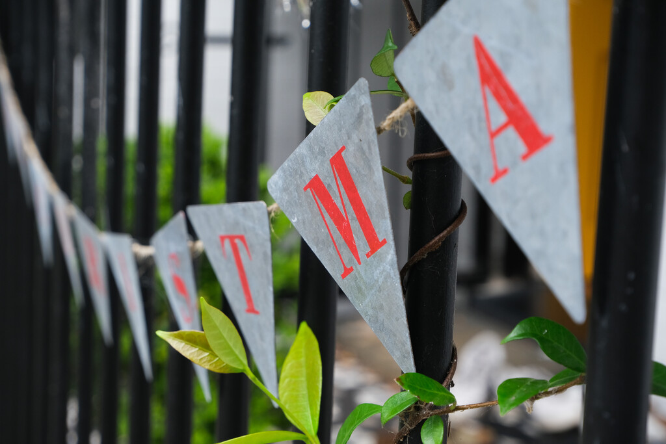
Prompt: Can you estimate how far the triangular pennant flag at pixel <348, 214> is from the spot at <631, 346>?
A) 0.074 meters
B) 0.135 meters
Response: B

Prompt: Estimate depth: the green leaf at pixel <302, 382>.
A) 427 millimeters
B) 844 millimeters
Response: A

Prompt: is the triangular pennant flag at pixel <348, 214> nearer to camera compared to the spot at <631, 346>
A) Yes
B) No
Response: B

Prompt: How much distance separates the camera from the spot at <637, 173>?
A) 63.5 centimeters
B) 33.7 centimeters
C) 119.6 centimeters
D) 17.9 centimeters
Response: B

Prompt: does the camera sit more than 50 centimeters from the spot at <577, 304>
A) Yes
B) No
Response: B

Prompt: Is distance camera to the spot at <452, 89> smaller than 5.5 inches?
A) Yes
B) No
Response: B

